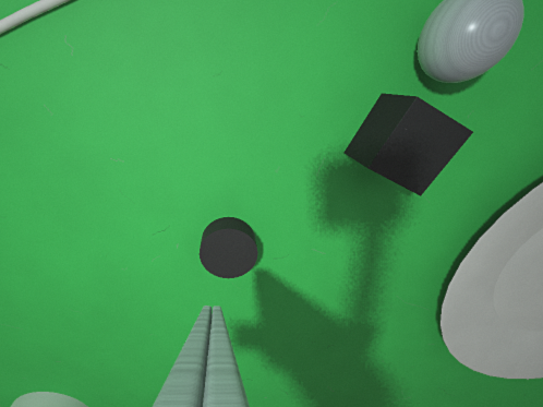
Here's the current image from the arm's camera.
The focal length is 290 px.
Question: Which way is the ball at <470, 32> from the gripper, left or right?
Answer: Right.

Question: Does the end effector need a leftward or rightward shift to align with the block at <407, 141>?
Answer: Right.

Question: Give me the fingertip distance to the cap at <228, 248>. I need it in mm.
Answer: 73 mm.

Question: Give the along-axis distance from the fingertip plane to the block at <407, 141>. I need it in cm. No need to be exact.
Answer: 6 cm.

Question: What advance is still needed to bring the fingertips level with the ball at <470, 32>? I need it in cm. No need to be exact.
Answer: 6 cm.

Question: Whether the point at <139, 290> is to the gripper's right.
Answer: No.

